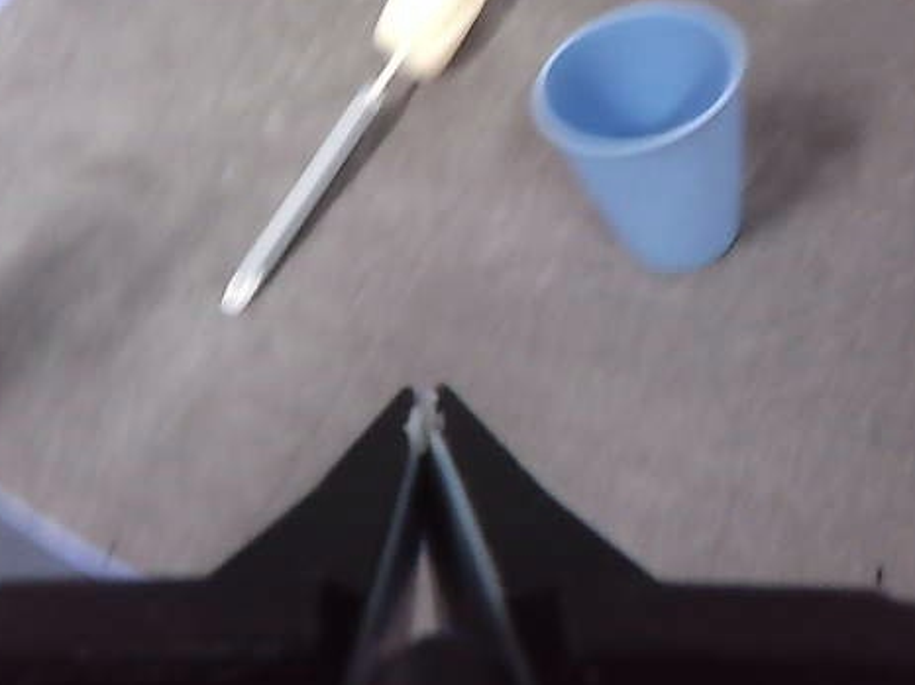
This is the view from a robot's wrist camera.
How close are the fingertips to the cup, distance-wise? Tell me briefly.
Something like 30.4 cm.
